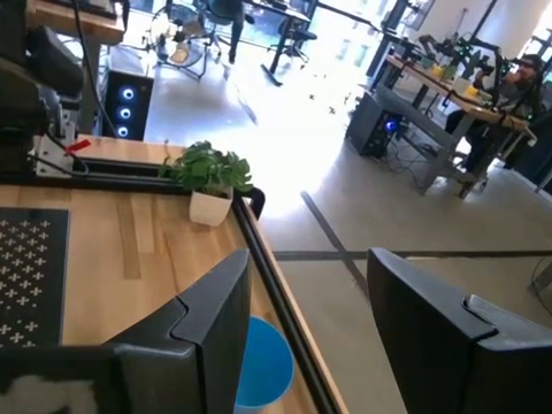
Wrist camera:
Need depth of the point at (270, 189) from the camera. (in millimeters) 2585
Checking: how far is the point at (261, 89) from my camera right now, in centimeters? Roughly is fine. 423
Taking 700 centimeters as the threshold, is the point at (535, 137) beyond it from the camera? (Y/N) N
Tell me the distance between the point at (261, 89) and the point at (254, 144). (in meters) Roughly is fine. 1.44
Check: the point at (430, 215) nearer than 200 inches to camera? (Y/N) Y
